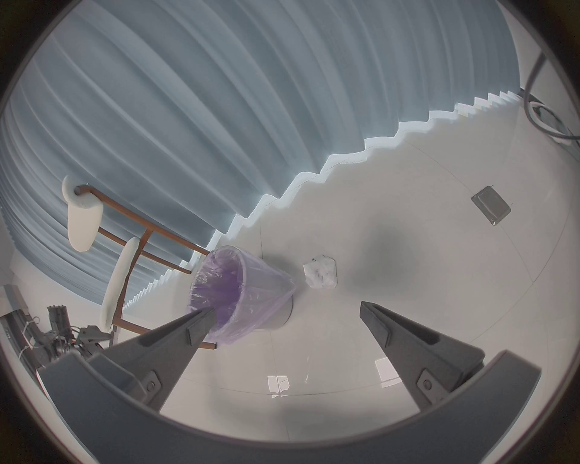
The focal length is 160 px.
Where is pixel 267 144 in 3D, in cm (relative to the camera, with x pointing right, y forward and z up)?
(-9.4, 59.6, 36.4)

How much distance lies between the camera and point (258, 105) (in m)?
0.480

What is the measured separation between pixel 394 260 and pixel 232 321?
0.424m

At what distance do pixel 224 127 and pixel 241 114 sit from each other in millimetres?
94

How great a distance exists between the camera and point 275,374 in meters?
0.371

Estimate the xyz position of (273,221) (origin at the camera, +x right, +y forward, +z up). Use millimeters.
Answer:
(-78, 728, 50)

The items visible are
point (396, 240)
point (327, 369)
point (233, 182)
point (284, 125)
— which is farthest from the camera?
point (233, 182)

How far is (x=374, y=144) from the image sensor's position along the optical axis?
24.87 inches

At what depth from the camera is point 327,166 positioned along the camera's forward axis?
2.334ft

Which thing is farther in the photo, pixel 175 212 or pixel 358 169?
pixel 175 212

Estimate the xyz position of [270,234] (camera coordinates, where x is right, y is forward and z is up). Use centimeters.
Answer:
(-8.4, 69.2, -1.2)

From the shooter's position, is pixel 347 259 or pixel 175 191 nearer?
pixel 347 259

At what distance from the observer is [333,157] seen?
710 millimetres

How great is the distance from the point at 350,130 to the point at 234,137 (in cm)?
45.4

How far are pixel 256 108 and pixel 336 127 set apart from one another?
1.080ft

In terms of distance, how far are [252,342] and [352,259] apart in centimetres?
43.5

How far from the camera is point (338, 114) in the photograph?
1.654 ft

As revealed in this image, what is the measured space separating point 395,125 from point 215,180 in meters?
0.843

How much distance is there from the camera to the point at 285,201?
762 millimetres

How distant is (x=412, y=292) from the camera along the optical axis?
317 millimetres

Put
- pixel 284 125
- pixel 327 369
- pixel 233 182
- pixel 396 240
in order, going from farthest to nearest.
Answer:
pixel 233 182 → pixel 284 125 → pixel 396 240 → pixel 327 369

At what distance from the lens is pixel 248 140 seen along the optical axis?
53.6 centimetres

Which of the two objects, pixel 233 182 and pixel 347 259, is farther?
pixel 233 182
